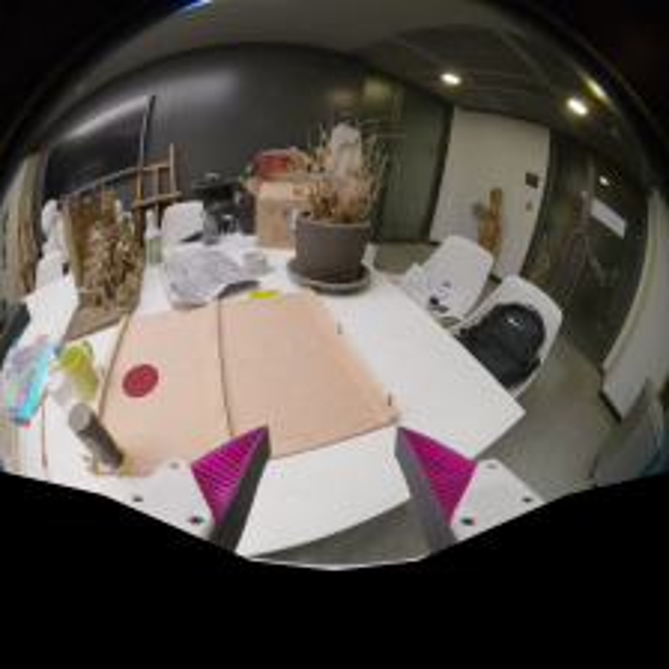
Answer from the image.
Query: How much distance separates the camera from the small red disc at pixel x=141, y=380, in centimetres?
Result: It's roughly 40.4 cm from the lens.
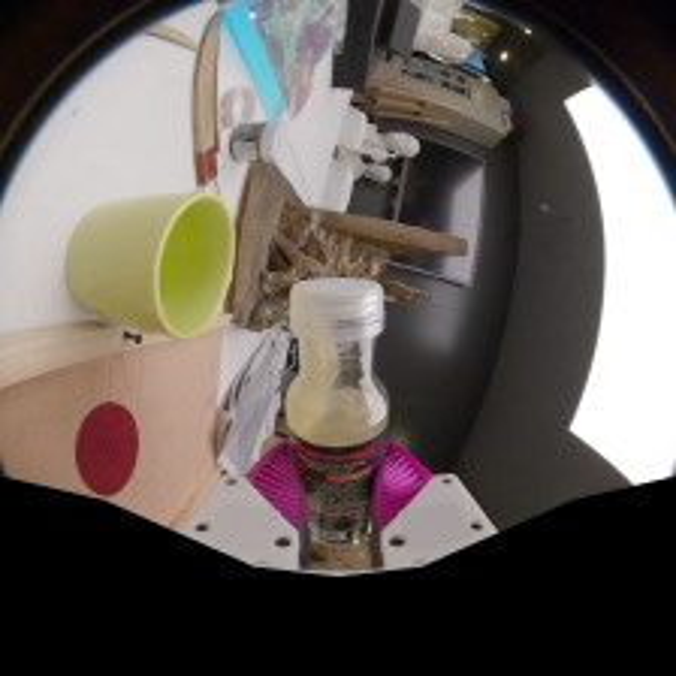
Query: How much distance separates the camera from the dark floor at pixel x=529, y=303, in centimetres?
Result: It's roughly 210.2 cm from the lens.
